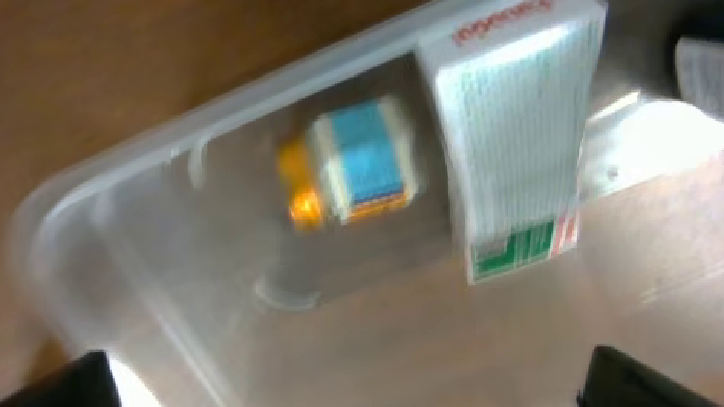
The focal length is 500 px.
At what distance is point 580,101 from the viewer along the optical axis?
0.508 feet

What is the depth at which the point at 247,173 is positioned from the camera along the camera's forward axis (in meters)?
0.222

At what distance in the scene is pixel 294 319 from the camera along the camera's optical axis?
25.4cm

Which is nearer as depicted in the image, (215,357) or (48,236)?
(48,236)

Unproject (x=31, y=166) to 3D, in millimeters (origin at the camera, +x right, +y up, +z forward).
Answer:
(-144, 16, 212)

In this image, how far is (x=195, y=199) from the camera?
225 mm

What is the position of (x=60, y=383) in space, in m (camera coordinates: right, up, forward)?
(-0.048, -0.029, 0.078)

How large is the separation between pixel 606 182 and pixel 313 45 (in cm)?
15.5

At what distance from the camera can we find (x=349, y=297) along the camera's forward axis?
0.829 feet

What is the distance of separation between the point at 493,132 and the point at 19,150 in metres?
0.196

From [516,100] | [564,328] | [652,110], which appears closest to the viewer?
[516,100]

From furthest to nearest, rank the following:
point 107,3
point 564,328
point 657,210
point 564,328 > point 657,210 > point 107,3

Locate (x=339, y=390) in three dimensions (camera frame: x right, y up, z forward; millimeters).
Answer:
(-13, -104, 276)

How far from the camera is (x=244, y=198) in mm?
227

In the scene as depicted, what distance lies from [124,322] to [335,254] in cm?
11.1

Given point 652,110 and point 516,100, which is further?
point 652,110

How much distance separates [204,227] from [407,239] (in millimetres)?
97

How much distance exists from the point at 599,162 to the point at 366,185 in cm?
12.6

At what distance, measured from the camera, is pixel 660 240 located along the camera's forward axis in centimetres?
25.9

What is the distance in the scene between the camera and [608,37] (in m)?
0.215

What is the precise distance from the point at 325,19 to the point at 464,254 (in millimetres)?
113

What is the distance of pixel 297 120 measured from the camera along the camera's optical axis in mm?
215

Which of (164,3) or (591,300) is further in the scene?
(591,300)
